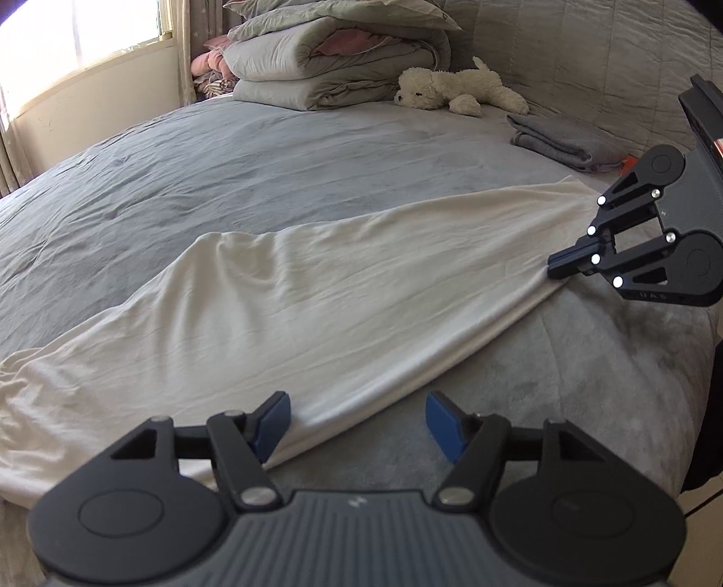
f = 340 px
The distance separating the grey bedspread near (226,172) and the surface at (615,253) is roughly 46.7cm.
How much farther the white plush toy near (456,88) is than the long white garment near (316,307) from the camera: 40.5cm.
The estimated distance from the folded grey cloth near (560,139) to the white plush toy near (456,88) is 32.7cm.
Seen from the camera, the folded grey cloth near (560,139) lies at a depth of 42.2cm.
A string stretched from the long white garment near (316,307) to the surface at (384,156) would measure 31.8cm.
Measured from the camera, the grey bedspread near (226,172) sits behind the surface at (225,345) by 22.8cm.
